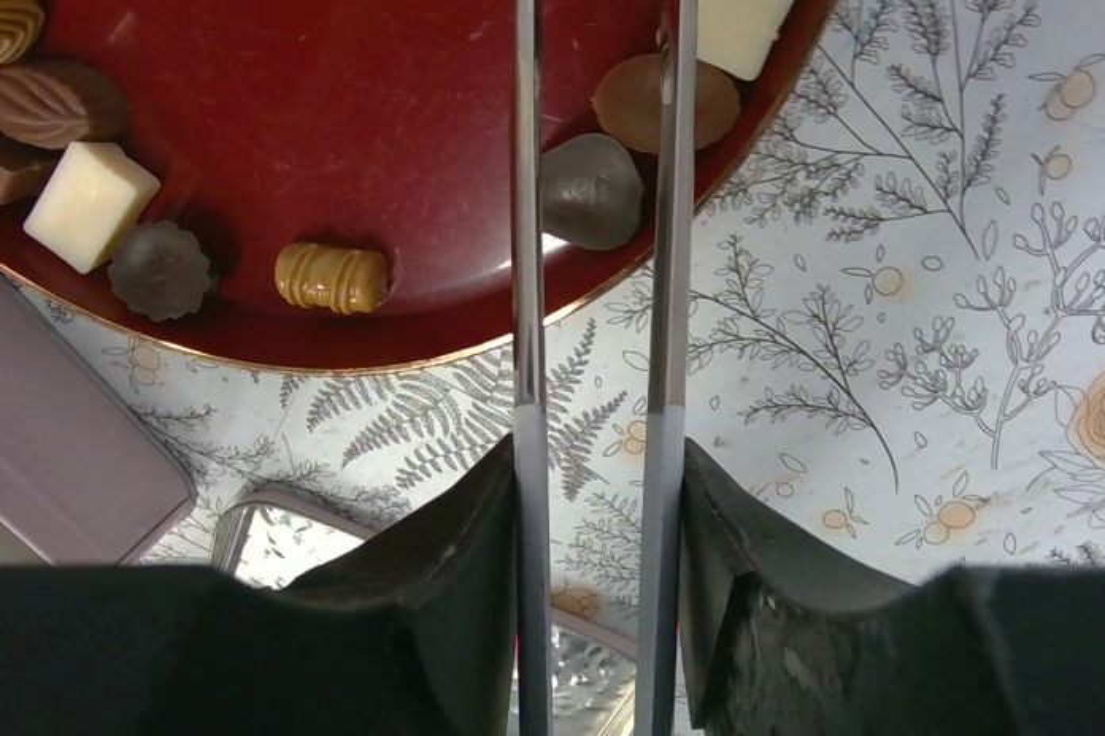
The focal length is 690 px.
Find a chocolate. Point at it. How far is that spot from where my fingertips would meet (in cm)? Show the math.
Where the fingertips would meet: at (599, 447), depth ≈ 14.9 cm
Chocolate: at (51, 102), depth ≈ 18.9 cm
Forward = object depth − fingertip depth = 18.9 − 14.9 = 4.0 cm
Right of the fingertips ≈ -15.3 cm
Down from the fingertips ≈ -9.1 cm
Distance = √(forward² + right² + down²) = √(4.0² + (-15.3)² + (-9.1)²) = 18.2 cm
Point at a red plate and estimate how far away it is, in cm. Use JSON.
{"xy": [318, 86], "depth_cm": 19.6}
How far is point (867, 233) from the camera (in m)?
0.205
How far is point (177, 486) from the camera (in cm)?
25.7
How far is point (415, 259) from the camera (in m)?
0.215
